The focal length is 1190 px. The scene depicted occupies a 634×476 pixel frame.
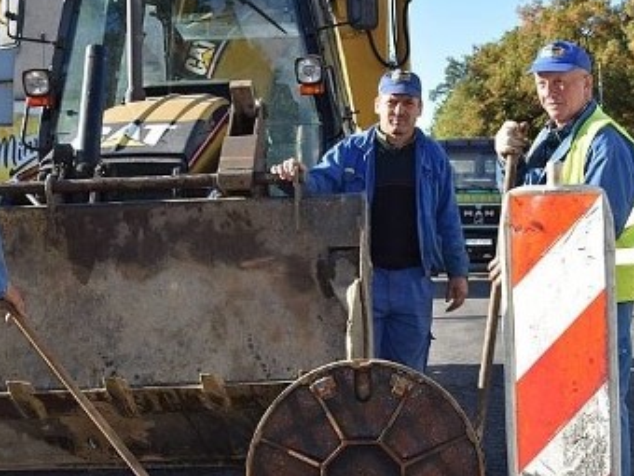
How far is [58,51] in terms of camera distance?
7037 mm

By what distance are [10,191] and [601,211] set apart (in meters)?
2.48

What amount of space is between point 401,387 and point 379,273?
1.47 metres

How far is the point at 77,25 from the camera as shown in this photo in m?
7.06

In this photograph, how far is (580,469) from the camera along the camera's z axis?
3.03 m

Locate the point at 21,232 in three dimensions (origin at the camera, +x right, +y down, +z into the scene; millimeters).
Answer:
(-1132, -22, 4633)

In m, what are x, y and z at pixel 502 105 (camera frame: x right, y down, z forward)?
(7.17, -5.12, 45.72)

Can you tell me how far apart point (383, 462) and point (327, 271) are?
0.97m

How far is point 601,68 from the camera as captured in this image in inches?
1621

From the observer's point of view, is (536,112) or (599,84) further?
(536,112)

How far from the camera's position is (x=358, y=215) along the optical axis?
14.7 feet

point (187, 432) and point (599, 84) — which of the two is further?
point (599, 84)

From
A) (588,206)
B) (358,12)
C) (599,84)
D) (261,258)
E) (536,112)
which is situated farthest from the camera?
(536,112)

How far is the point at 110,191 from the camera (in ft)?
15.3

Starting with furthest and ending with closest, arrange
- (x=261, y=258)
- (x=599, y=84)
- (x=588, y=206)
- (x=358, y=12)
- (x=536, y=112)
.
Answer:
(x=536, y=112)
(x=599, y=84)
(x=358, y=12)
(x=261, y=258)
(x=588, y=206)

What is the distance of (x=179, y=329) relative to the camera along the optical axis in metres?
4.59

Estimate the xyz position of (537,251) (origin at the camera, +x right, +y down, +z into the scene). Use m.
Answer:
(0.58, 0.03, 3.09)

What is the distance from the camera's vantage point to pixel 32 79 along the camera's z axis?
6777 mm

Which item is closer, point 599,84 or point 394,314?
point 394,314

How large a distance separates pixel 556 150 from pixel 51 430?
227cm

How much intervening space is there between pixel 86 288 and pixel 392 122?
5.04 ft

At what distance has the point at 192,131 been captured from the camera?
5.71 metres

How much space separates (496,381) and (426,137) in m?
3.65
